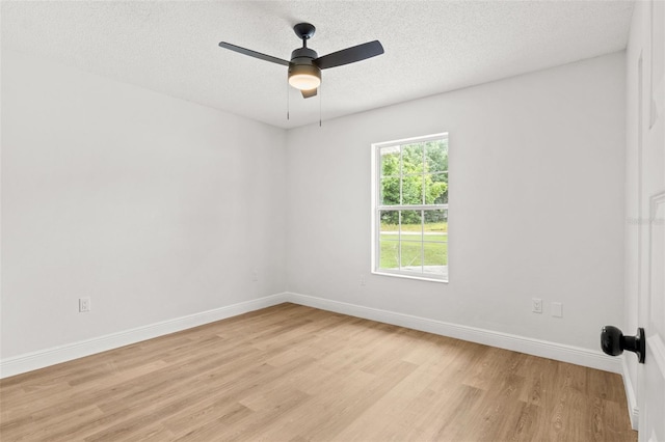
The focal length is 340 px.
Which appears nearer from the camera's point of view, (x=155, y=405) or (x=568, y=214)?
(x=155, y=405)

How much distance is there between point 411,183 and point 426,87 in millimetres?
1086

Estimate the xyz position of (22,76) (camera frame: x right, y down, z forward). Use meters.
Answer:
(-2.57, -1.20, 2.82)

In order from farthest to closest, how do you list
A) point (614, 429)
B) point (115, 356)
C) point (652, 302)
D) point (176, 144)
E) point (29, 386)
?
point (176, 144)
point (115, 356)
point (29, 386)
point (614, 429)
point (652, 302)

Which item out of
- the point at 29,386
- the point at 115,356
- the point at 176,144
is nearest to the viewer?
the point at 29,386

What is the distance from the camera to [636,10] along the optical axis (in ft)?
7.03

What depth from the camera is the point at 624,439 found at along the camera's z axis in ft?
6.35

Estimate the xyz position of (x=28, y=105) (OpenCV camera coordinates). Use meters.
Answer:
(-2.55, -0.97, 2.86)

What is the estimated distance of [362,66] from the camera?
121 inches

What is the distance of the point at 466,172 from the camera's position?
3529mm

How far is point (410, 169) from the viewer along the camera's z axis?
4109mm

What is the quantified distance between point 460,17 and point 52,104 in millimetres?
3409

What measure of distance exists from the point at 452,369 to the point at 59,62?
4.29 meters

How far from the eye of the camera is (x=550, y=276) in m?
3.04

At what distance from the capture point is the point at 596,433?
78.7 inches

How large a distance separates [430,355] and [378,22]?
110 inches

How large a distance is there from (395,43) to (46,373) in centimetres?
388

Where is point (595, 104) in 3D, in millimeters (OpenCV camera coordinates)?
(2186, -970, 2830)

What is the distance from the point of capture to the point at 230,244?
443 centimetres

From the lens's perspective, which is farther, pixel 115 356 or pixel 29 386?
pixel 115 356

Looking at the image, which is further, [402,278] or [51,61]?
[402,278]

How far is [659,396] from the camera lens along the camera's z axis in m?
0.56

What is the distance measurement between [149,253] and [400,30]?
3.22 meters
